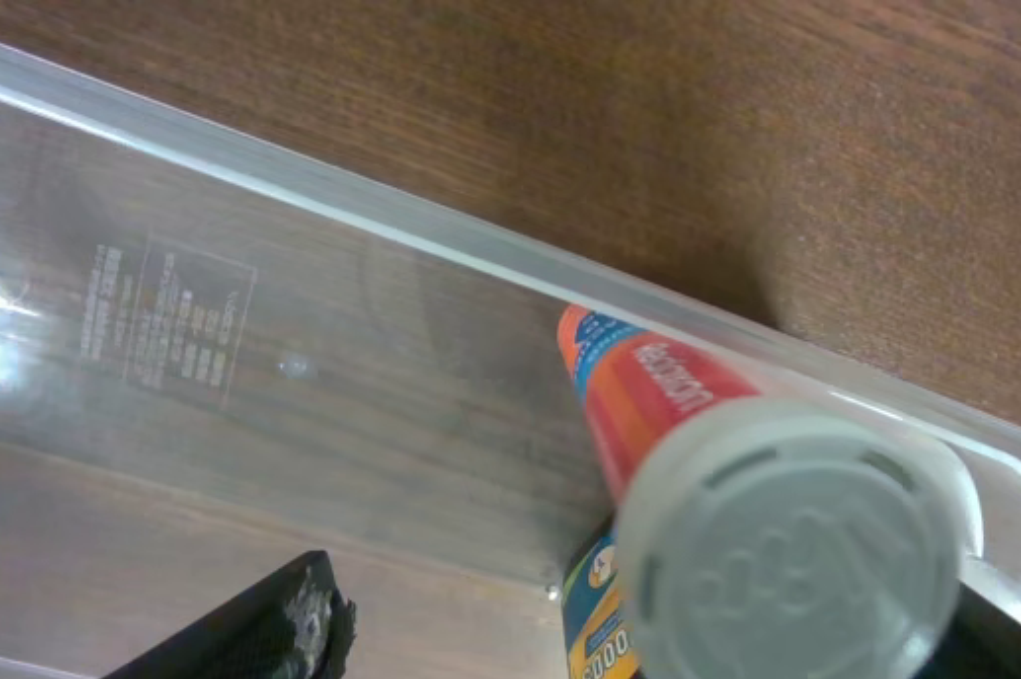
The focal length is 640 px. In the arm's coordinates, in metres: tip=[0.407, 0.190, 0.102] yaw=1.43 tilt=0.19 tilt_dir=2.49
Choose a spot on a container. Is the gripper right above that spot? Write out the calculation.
Container: at (259, 383)
Spot straight below the gripper: (548, 372)
Offset right in the picture ≈ -0.090 m
Offset up in the picture ≈ -0.003 m
Picture right, in the arm's axes = (cos(yaw), sin(yaw)) = (cos(1.43), sin(1.43)) = (0.140, 0.990)
Picture up, in the arm's axes = (-sin(yaw), cos(yaw)) = (-0.990, 0.140)
Move = offset right × picture right + offset up × picture up = -0.090 × (0.140, 0.990) + (-0.003) × (-0.990, 0.140) = (-0.010, -0.090) m
New position = tip + move = (0.407, 0.190) + (-0.010, -0.090) = (0.397, 0.100) m
Distance to move = √((-0.010)² + (-0.090)²) = 0.091 m
Lined up (within 0.02 m)? 0.091 ≥ 0.02, so no
